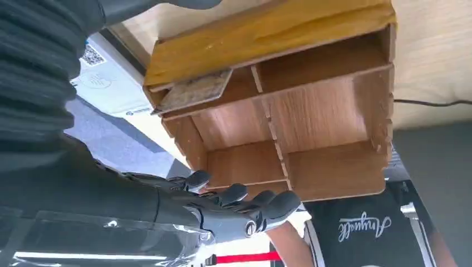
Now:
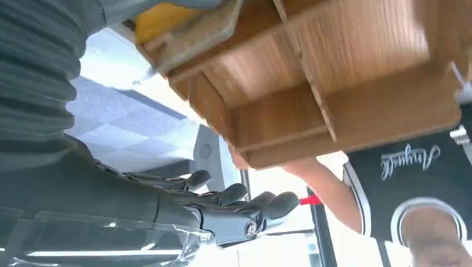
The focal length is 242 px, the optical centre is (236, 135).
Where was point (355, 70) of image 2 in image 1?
[313, 137]
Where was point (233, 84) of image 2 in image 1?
[214, 132]
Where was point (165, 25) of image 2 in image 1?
[170, 78]
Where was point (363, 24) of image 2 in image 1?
[320, 104]
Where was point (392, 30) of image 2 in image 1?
[340, 113]
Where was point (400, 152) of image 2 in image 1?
[357, 218]
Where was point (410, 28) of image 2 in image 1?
[353, 113]
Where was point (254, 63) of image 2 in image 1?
[234, 117]
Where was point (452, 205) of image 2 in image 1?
out of view
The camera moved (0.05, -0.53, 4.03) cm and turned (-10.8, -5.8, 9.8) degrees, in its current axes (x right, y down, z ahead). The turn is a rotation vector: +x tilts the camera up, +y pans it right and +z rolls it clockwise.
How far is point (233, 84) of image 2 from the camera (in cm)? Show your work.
In image 1: (214, 132)
Lens distortion: small
Without the rotation = (214, 132) rotated by (10.8, 5.8, -9.8) degrees = (234, 88)
Disparity in y = 88 - 84 = 4 px, too small to triangulate
Estimated depth ≈ 24.5 cm
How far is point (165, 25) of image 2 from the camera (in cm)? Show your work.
In image 1: (170, 78)
Lens distortion: small
Without the rotation = (170, 78) rotated by (10.8, 5.8, -9.8) degrees = (180, 40)
Disparity in x = 180 - 165 = 15 px
Pixels from centre = 180 - 236 = -56 px
Depth = (focal length · move right - pixels from centre · move ahead) / disparity = (242 · 0.05 - (-56) · 4.03) / 15 = (12.1 - (-225.68)) / 15 = 237.78 / 15 = 15.9 cm
